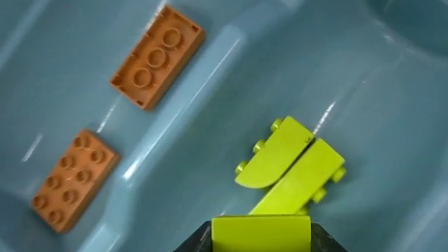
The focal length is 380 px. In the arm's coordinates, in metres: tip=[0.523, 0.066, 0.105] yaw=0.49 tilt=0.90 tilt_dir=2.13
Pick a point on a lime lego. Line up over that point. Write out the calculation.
Lime lego: at (260, 246)
Spot straight below the gripper: (261, 231)
Offset right in the image ≈ 0.002 m
Offset up in the image ≈ -0.003 m
Image right, in the arm's axes = (cos(yaw), sin(yaw)) = (cos(0.49), sin(0.49)) = (0.882, 0.471)
Image up, in the arm's axes = (-sin(yaw), cos(yaw)) = (-0.471, 0.882)
Move = offset right × image right + offset up × image up = 0.002 × (0.882, 0.471) + (-0.003) × (-0.471, 0.882) = (0.003, -0.002) m
Target = tip + move = (0.523, 0.066) + (0.003, -0.002) = (0.526, 0.064) m
Distance to move = √(0.003² + (-0.002)²) = 0.004 m
Already lined up (within 0.02 m)? 0.004 < 0.02, so yes
